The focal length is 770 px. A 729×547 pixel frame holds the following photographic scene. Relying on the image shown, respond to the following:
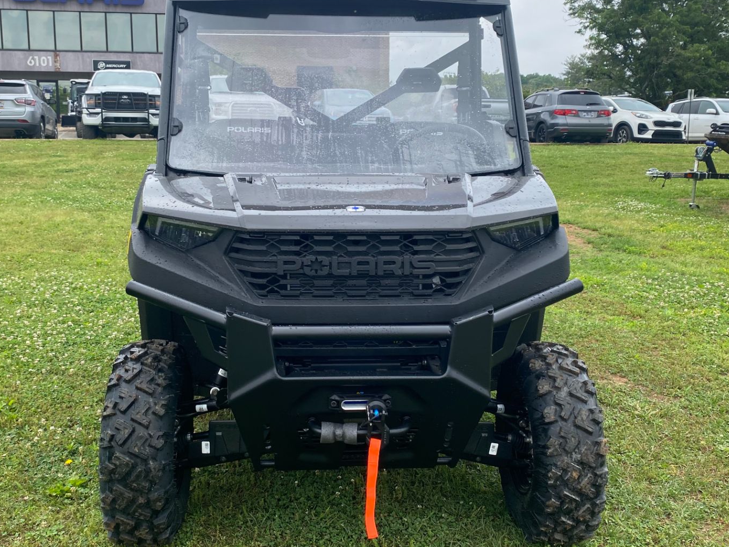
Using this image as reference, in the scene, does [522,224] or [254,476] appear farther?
[254,476]

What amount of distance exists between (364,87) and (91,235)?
7.00 meters

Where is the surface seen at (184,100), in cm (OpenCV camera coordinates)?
(-83, -79, 350)

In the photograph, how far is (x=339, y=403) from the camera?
9.47 ft

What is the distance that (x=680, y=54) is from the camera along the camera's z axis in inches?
1576

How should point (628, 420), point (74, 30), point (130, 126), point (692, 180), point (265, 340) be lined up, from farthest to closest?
1. point (74, 30)
2. point (130, 126)
3. point (692, 180)
4. point (628, 420)
5. point (265, 340)

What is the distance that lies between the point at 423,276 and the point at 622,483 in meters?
1.80

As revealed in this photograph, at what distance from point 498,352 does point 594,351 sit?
298cm

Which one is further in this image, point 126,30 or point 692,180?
point 126,30

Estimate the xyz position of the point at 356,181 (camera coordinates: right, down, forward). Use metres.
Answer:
(-0.04, -0.39, 3.28)

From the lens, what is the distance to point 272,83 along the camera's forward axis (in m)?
3.55

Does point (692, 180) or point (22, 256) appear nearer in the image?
point (22, 256)

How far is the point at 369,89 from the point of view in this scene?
11.8 ft

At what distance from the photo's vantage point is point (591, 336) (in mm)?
6201

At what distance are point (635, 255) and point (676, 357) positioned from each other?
12.4 ft

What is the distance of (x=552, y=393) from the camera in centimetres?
323

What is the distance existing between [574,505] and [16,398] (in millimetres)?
3368

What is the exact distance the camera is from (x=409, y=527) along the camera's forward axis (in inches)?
139

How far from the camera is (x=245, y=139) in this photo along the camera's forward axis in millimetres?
3498

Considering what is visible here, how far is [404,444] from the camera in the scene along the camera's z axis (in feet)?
10.4

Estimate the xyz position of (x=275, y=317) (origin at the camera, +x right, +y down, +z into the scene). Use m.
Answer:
(-0.33, 0.16, 2.82)

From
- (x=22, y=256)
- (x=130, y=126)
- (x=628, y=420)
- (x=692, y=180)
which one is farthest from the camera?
(x=130, y=126)

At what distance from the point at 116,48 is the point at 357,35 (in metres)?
41.9
